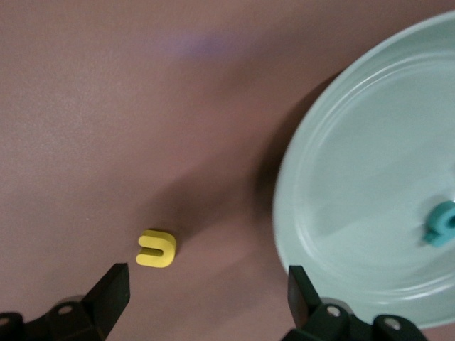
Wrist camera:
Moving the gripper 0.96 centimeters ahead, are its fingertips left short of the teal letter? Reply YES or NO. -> YES
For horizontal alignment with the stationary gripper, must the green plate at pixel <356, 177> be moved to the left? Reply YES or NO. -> YES
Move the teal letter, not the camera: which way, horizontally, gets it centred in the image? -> left
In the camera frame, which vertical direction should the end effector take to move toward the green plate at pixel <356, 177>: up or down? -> up
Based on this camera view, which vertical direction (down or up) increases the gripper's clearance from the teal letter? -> down
